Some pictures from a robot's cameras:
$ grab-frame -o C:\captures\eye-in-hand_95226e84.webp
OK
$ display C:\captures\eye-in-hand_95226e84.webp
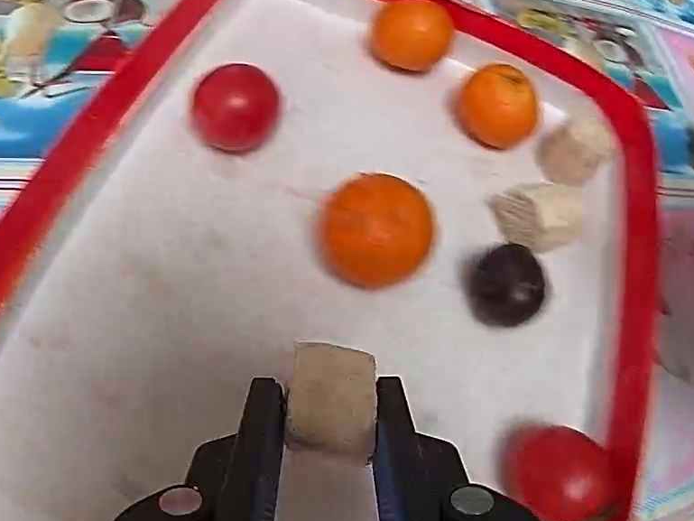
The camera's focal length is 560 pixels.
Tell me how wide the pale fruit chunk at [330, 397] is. 18 millimetres
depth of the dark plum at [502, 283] 172 millimetres
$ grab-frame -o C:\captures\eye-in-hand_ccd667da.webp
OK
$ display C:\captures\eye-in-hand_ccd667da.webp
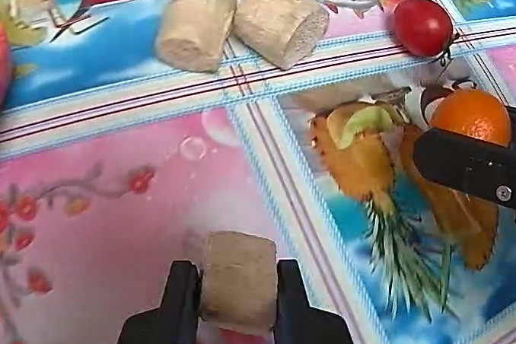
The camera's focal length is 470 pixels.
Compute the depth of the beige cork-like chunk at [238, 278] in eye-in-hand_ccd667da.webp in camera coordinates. 109 millimetres
